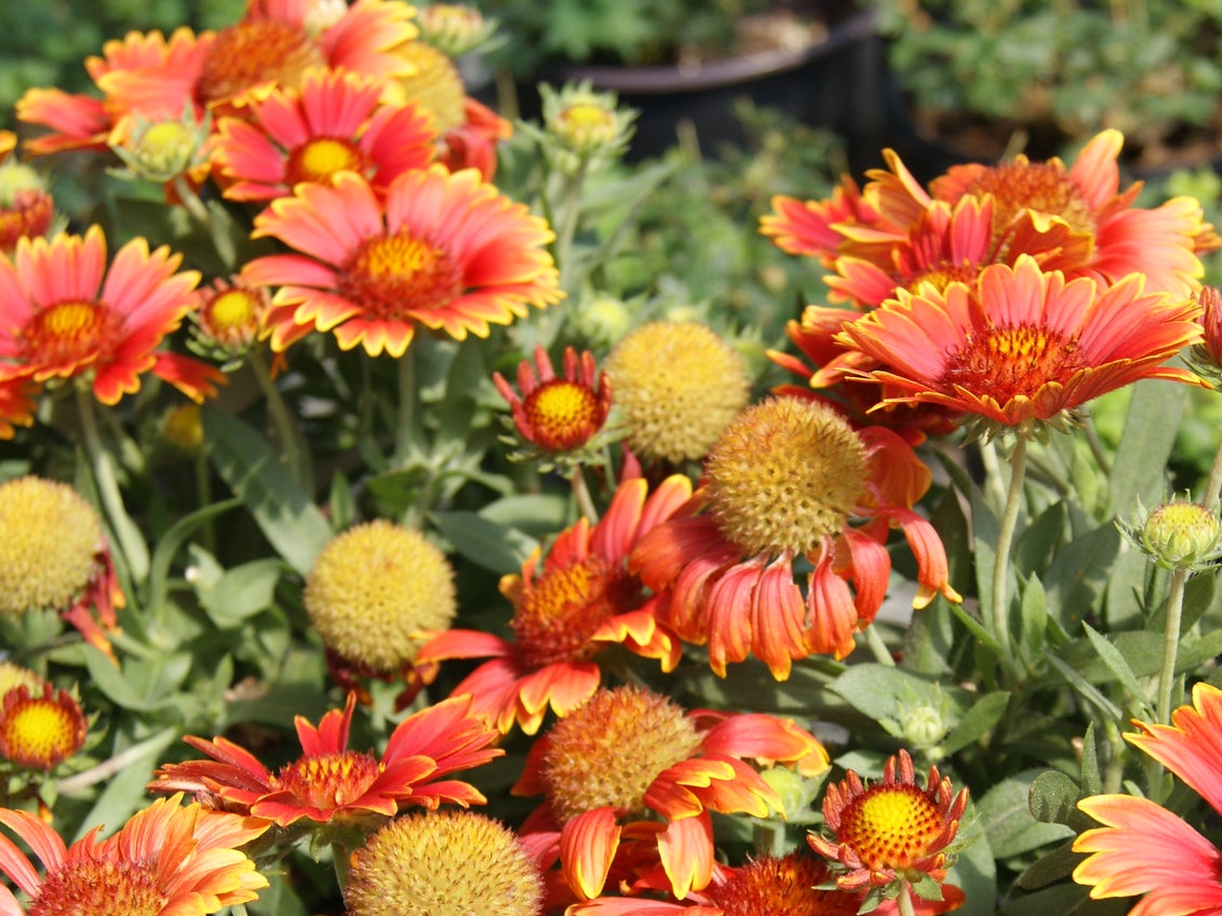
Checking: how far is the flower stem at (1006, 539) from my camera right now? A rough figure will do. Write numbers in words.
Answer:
forty-four centimetres
